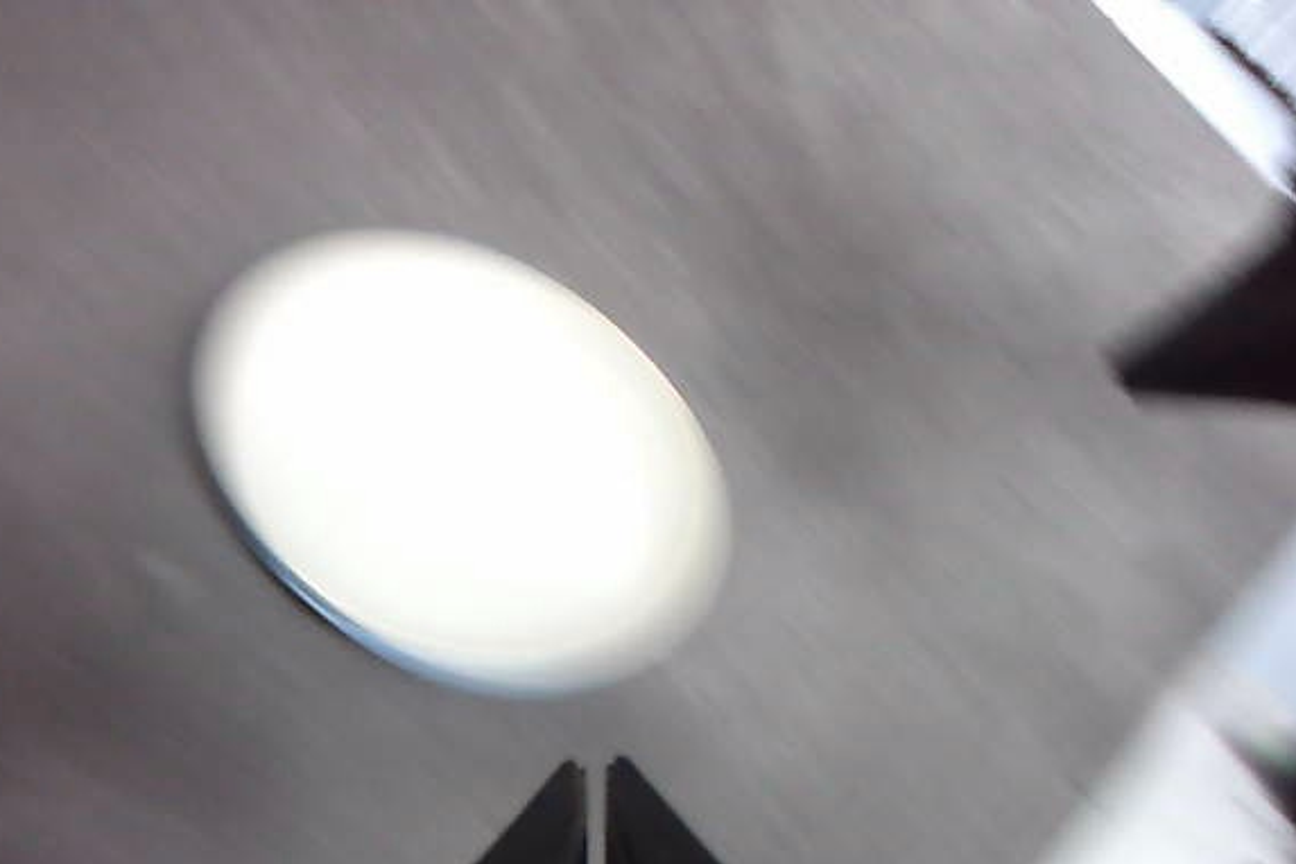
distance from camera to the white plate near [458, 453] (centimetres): 44.3
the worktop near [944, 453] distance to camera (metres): 0.562
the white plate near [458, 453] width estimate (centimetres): 25.0
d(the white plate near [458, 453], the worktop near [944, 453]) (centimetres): 27.7
